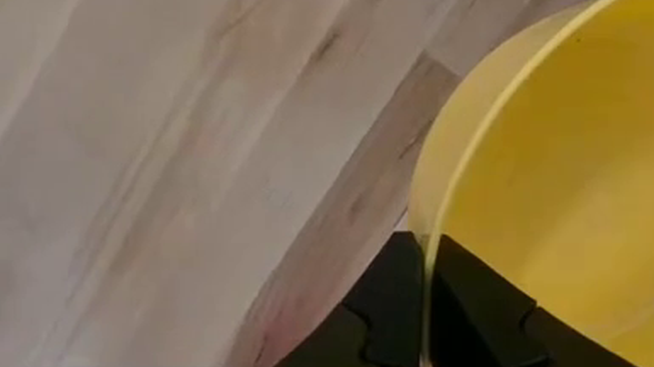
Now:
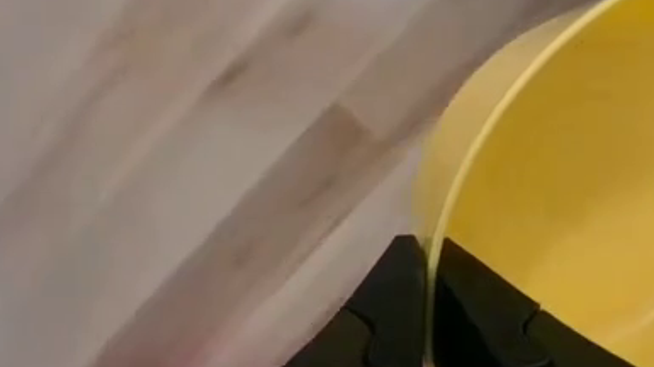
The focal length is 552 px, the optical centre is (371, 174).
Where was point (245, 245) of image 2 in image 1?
[358, 198]
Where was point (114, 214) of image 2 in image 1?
[243, 188]
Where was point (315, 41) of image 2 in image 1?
out of view
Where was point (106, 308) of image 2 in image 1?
[245, 273]
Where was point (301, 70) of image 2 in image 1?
[388, 29]
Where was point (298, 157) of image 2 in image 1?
[394, 110]
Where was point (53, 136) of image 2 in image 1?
[182, 125]
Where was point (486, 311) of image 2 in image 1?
on the gripper
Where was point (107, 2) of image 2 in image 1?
out of view
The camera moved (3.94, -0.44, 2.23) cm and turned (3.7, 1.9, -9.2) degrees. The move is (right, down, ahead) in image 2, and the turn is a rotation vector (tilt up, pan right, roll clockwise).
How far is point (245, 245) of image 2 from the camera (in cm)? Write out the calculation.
Same point in image 1: (358, 198)
Lens distortion: small
With the camera's turn undone = (358, 198) rotated by (-3.7, -1.9, 9.2) degrees = (333, 230)
Parallax in x = 333 - 245 = 88 px
Pixels from centre = 333 - 371 = -38 px
Depth = (focal length * move right - pixels from centre * move ahead) / parallax = (552 * 3.94 - (-38) * 2.23) / 88 = (2174.88 - (-84.74)) / 88 = 2259.62 / 88 = 25.7 cm
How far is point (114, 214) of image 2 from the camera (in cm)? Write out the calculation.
Same point in image 1: (243, 188)
Lens distortion: small
With the camera's turn undone = (243, 188) rotated by (-3.7, -1.9, 9.2) degrees = (220, 202)
Parallax in x = 220 - 114 = 106 px
Pixels from centre = 220 - 371 = -151 px
Depth = (focal length * move right - pixels from centre * move ahead) / parallax = (552 * 3.94 - (-151) * 2.23) / 106 = (2174.88 - (-336.73)) / 106 = 2511.61 / 106 = 23.7 cm
